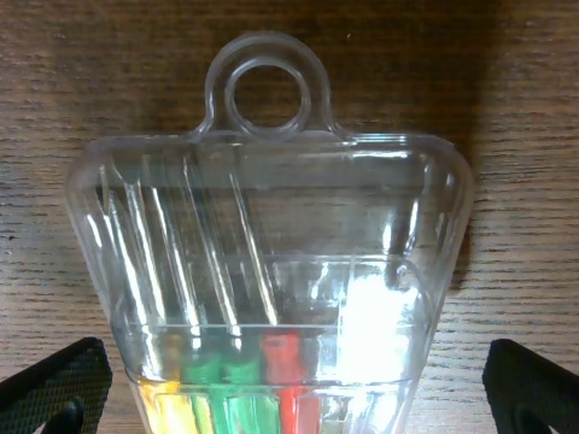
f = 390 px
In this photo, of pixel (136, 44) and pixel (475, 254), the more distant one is pixel (475, 254).
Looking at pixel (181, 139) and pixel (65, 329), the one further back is pixel (65, 329).
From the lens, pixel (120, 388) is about 5.0 in away.
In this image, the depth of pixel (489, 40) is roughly 2.8 in.
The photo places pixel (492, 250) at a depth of 3.9 in.
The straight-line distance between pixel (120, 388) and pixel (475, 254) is 4.5 in.
